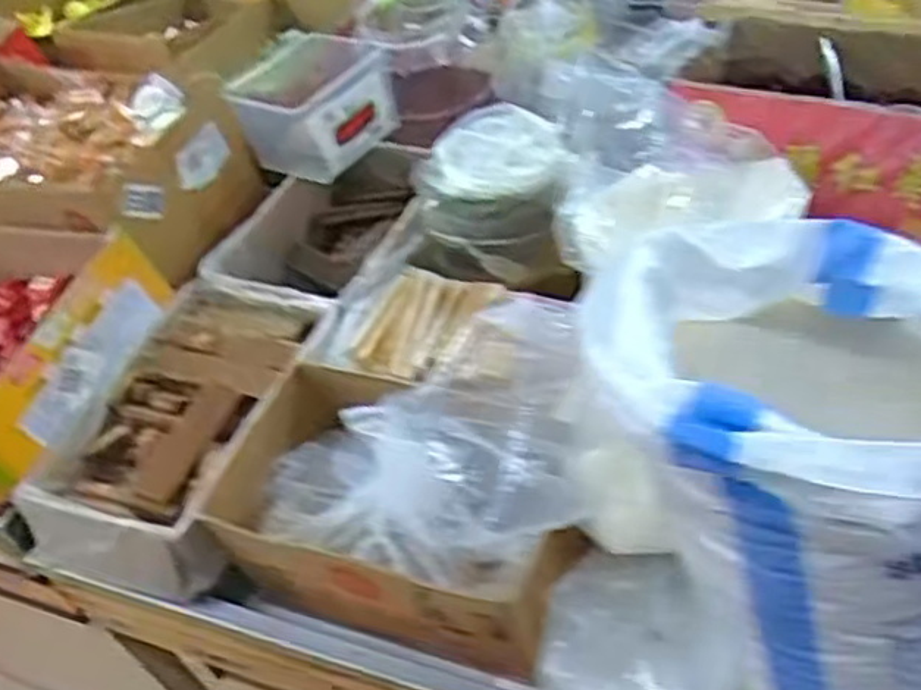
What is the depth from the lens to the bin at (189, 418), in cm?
109.5
